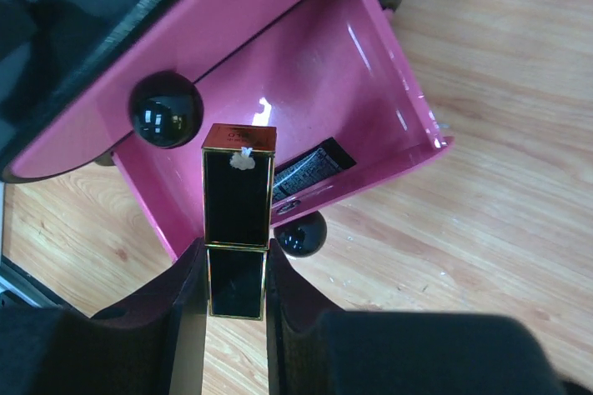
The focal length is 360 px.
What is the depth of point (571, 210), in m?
0.219
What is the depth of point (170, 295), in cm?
8.6
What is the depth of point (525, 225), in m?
0.230
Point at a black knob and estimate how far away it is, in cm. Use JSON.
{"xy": [165, 99], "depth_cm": 13.5}
